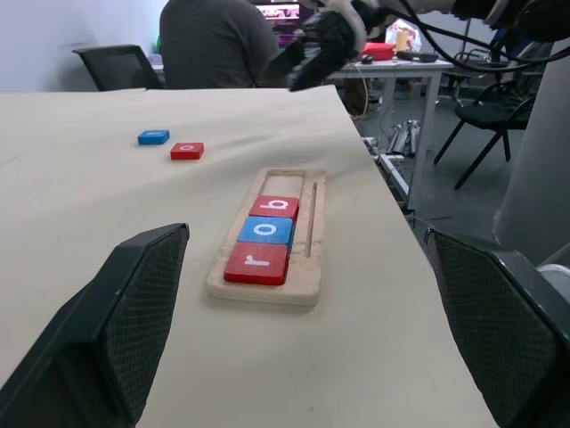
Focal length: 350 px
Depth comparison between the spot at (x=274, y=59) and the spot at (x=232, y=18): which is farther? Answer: spot at (x=232, y=18)
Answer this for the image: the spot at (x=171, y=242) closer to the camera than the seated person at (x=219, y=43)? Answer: yes
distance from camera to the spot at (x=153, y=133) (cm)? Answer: 43.2
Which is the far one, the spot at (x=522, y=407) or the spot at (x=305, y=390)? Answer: spot at (x=305, y=390)
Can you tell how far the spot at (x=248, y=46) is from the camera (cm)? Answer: 101.0
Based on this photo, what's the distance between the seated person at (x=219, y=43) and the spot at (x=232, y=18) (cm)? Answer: 7.7
